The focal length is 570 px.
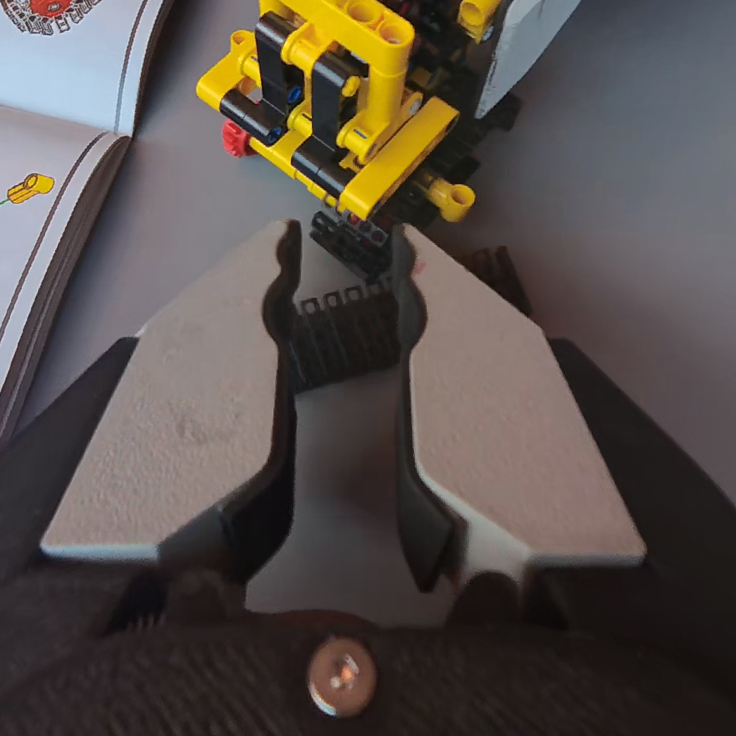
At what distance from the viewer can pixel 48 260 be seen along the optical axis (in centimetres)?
14.2

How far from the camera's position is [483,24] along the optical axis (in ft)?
0.422

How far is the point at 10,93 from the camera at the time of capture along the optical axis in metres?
0.160

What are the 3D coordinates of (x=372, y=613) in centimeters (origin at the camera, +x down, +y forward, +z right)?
(5.7, 15.1, 0.0)

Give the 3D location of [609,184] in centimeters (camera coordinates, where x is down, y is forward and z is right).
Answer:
(-6.3, 18.1, 7.9)

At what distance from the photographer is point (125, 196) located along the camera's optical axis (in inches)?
6.40

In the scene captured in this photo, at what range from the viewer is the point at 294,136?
134mm

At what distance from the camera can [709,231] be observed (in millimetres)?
181

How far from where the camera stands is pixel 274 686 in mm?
54

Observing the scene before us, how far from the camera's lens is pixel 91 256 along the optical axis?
15.8cm

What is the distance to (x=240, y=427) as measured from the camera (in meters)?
0.080

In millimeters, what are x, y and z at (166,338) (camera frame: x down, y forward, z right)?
(-6, 93, -34)
